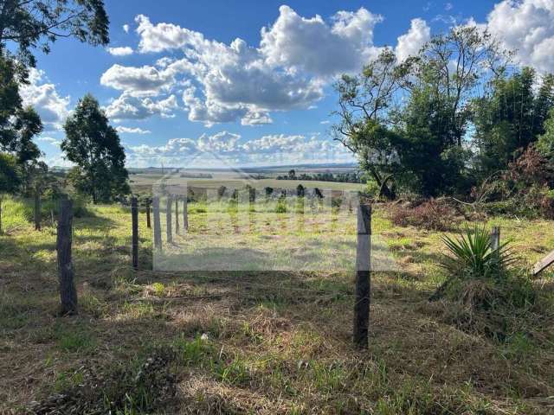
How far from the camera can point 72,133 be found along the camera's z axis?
63.1 ft

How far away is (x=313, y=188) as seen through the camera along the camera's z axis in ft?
44.9

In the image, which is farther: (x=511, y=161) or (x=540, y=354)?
(x=511, y=161)

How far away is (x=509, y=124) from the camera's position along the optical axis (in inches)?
505

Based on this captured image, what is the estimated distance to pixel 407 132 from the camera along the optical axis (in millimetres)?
14641

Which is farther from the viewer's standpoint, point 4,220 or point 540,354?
point 4,220

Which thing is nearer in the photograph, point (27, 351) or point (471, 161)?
point (27, 351)

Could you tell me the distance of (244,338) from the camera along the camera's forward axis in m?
2.74

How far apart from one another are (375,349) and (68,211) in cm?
298

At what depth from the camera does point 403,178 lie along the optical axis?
49.9 feet

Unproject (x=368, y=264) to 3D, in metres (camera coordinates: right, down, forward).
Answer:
(0.68, 0.43, 2.49)

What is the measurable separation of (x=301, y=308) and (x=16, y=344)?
2421 mm

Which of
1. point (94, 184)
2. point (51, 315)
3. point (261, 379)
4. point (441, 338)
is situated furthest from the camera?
point (94, 184)

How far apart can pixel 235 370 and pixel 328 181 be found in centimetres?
1412

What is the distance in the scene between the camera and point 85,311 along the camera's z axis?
3289mm

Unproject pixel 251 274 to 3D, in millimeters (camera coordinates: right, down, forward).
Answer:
(-354, 931, 4629)

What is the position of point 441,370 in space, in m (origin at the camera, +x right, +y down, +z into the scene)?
(1.13, 1.13, 2.30)

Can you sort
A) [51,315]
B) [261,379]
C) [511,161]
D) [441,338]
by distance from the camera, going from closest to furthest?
[261,379]
[441,338]
[51,315]
[511,161]

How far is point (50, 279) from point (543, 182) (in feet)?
42.1

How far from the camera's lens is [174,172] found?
7.37 m

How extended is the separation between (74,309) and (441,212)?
8500mm

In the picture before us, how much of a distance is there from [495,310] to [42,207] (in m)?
11.4

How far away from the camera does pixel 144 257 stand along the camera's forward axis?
5555 mm
